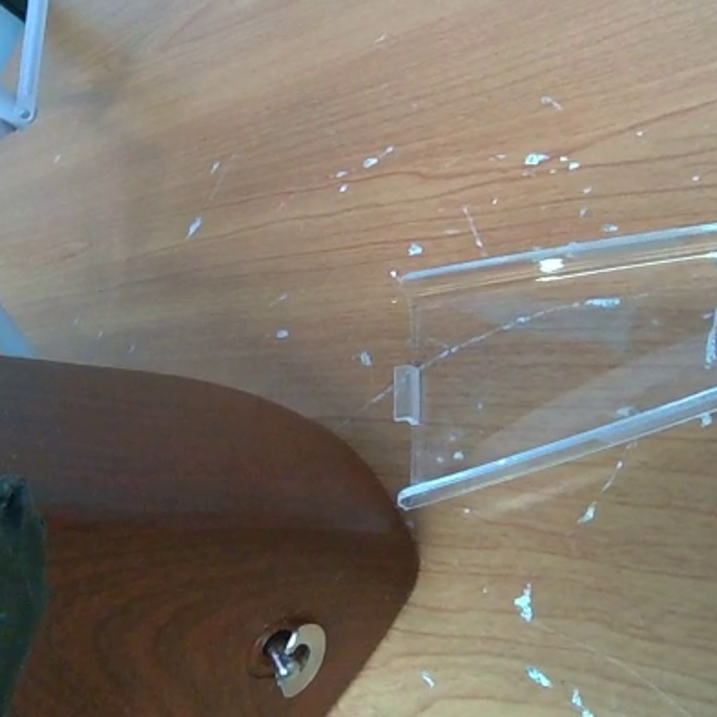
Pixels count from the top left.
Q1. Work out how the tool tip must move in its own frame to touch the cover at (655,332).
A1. 7.7 cm to the right, 3.7 cm down and 10.7 cm forward

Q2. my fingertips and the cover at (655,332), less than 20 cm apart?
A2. Yes

